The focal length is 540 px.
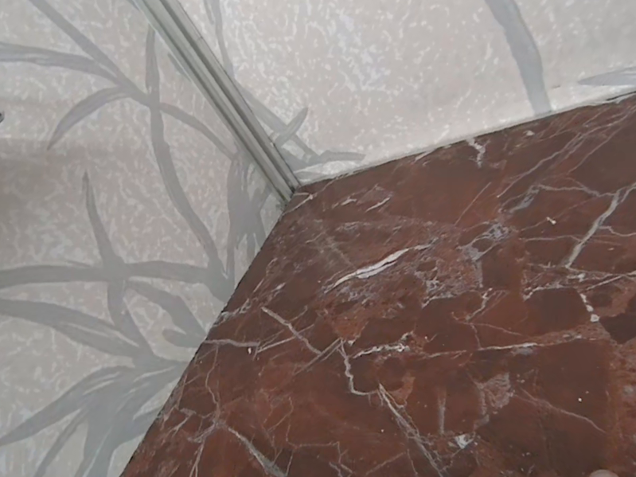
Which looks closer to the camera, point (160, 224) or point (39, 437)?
point (39, 437)

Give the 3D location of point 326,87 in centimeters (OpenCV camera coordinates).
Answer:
(0.9, -18.6, 73.2)

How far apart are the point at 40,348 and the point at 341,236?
362 millimetres

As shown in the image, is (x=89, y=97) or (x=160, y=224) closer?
(x=89, y=97)

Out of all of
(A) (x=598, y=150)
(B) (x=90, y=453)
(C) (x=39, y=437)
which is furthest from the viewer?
(B) (x=90, y=453)

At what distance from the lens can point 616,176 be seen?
465mm

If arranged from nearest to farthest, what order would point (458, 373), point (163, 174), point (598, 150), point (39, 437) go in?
point (458, 373)
point (598, 150)
point (39, 437)
point (163, 174)

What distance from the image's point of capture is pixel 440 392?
0.405 m

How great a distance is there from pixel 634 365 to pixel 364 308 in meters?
0.242

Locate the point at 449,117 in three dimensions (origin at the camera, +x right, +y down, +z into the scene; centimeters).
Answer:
(15.9, -13.7, 67.9)

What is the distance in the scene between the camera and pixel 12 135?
1.924 feet

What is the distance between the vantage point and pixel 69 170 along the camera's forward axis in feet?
2.065

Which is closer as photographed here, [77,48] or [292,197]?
[77,48]

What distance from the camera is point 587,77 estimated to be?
1.917 feet

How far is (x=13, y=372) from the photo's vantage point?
55.4 cm

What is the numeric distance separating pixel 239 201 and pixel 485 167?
0.375m

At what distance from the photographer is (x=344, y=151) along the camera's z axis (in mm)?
790

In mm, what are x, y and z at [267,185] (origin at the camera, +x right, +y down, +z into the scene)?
(-83, -75, 859)

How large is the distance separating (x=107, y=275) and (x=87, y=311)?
0.160 feet

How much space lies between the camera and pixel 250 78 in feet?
2.541

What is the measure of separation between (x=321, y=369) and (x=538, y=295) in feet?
0.647

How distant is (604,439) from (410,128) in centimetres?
46.8

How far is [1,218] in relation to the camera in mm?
567
